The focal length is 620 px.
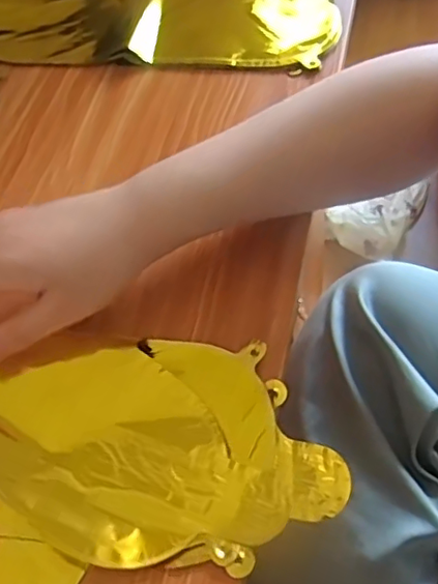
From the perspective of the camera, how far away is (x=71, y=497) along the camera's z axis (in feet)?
1.116

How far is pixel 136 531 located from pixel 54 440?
0.233ft

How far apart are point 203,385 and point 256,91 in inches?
10.97

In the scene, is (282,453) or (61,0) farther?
(61,0)

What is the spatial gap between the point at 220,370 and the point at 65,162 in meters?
0.236

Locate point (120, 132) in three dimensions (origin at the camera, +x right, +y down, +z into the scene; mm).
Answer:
(-82, -133, 515)

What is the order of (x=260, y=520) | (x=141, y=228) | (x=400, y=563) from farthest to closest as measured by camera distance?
(x=400, y=563)
(x=141, y=228)
(x=260, y=520)

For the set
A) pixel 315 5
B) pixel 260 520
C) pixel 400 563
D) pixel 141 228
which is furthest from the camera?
pixel 315 5

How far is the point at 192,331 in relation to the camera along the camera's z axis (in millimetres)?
393

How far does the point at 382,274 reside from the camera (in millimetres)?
504

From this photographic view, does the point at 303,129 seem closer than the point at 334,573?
Yes

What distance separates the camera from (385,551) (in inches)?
16.78

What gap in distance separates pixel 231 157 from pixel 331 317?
180 millimetres

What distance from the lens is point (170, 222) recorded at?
1.249ft

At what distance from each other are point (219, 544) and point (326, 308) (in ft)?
0.787

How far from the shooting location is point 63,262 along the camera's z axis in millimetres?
366

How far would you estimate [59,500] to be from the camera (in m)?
0.340

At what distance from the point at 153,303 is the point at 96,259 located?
4.9 centimetres

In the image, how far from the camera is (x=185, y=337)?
392mm

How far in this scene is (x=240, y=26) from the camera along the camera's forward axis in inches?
22.39

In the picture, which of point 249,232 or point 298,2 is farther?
point 298,2

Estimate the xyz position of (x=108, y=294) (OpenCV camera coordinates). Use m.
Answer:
(-0.066, 0.001, 0.377)

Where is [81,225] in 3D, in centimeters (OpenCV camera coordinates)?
(-8.0, -3.9, 36.6)
